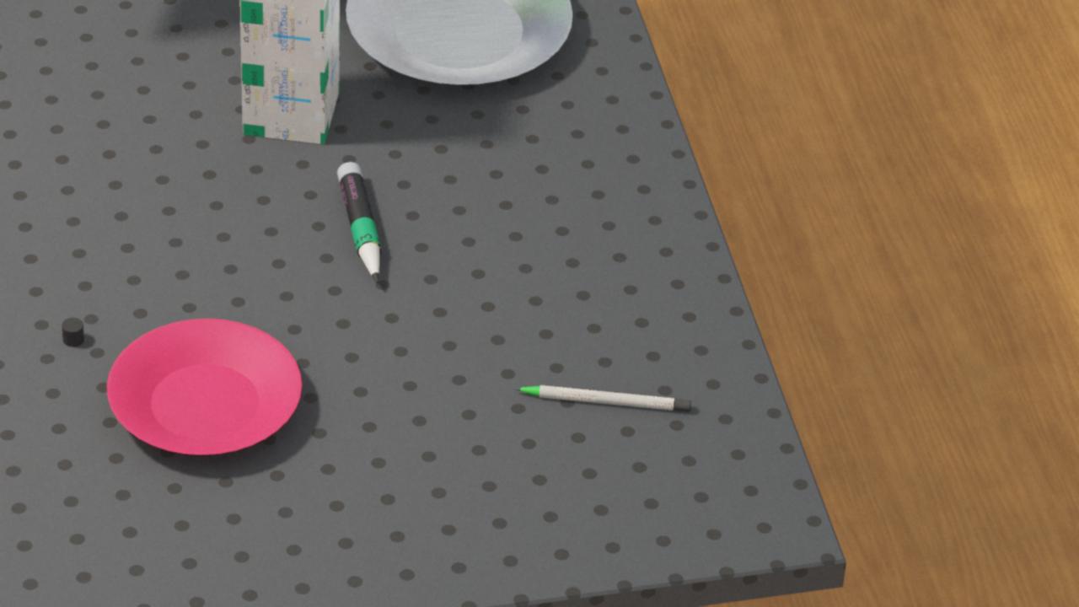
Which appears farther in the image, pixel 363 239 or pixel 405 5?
pixel 405 5

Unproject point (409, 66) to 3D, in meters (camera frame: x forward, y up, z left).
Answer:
(2.924, 0.193, 0.106)

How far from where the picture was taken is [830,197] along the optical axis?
3.84 meters

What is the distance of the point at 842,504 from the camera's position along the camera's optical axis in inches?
138.06

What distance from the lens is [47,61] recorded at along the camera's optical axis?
293.1 cm

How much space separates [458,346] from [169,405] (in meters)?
0.22

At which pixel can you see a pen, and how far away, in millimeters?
(609,398), 2662 millimeters

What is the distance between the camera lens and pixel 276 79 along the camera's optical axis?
9.284 ft

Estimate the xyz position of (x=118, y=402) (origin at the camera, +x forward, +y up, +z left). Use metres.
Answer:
(2.622, -0.072, 0.307)

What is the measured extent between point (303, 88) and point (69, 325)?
28.9cm

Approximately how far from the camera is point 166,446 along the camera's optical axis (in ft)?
8.49

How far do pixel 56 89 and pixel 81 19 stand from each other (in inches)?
3.61

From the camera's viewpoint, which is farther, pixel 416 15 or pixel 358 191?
pixel 416 15

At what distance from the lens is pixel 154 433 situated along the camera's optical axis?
2609 mm

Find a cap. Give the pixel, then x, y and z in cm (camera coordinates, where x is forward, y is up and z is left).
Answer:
(72, 332), at (267.9, -2.2, 34.7)

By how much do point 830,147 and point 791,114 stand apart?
0.07 meters

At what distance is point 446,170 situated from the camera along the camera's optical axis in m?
2.85

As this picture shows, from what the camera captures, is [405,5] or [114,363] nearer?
[114,363]

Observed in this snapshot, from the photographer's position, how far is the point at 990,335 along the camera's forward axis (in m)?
3.69
